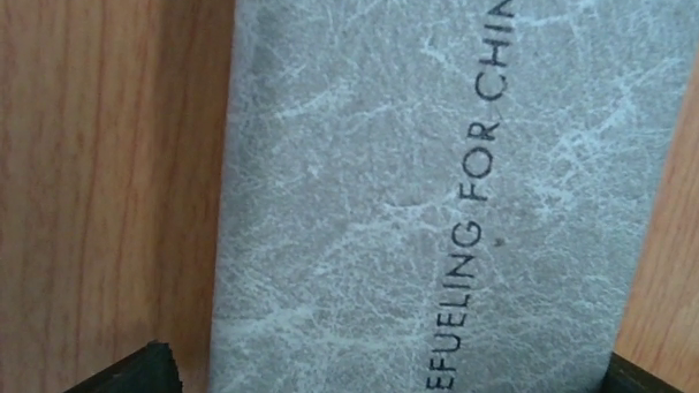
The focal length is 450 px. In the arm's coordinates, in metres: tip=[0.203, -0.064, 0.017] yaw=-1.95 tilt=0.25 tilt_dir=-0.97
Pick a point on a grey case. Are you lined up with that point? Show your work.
Grey case: pixel (456, 97)
Going straight down, the gripper lands at: (371, 370)
Offset right in the picture ≈ 0.008 m
Offset up in the picture ≈ 0.055 m
Picture right, in the arm's axes = (cos(yaw), sin(yaw)) = (cos(-1.95), sin(-1.95)) = (-0.370, -0.929)
Picture up, in the arm's axes = (-sin(yaw), cos(yaw)) = (0.929, -0.370)
Move = offset right × picture right + offset up × picture up = 0.008 × (-0.370, -0.929) + 0.055 × (0.929, -0.370) = (0.048, -0.028) m
Target = tip + move = (0.203, -0.064) + (0.048, -0.028) = (0.251, -0.092) m
Distance to move = √(0.048² + (-0.028)²) = 0.056 m
Lined up (within 0.02 m)? 0.056 ≥ 0.02, so no
